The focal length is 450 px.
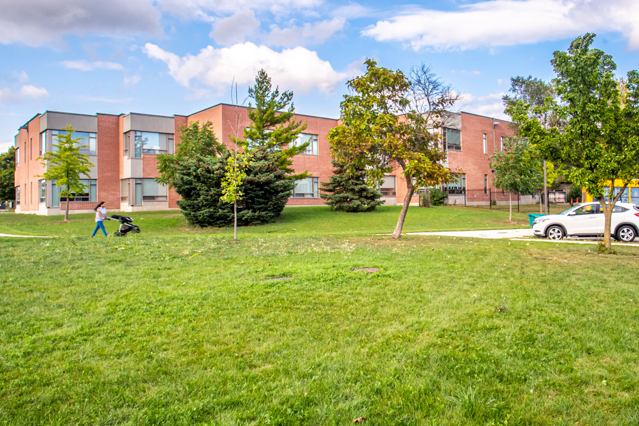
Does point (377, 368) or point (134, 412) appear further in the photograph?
point (377, 368)

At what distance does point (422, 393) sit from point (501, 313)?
2.72 m

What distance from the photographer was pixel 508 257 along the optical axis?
10946 mm

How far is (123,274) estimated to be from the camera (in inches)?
361

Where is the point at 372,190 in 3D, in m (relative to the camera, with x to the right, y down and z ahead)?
(3.80, -1.62, 31.24)

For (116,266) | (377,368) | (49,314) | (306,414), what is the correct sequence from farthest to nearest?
1. (116,266)
2. (49,314)
3. (377,368)
4. (306,414)

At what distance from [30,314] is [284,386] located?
13.4ft

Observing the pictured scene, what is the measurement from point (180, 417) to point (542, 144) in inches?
467

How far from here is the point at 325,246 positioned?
1375cm

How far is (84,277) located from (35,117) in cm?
4407

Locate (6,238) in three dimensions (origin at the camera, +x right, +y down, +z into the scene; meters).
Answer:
(-10.64, 0.83, 17.61)

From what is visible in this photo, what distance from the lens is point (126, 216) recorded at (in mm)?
21657

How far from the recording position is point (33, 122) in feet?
152

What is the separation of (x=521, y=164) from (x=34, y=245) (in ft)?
77.4

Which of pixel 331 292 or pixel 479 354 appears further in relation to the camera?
pixel 331 292

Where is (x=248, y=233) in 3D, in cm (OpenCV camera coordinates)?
(-307, 90, 2132)

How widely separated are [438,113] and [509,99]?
90.6 ft

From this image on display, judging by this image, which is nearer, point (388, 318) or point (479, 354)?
point (479, 354)

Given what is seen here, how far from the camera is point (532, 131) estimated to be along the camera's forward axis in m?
12.2

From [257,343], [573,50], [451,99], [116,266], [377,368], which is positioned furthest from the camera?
[451,99]

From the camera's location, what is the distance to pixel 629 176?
37.3 feet

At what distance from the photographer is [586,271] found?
29.4ft

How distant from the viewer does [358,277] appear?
8.42 metres
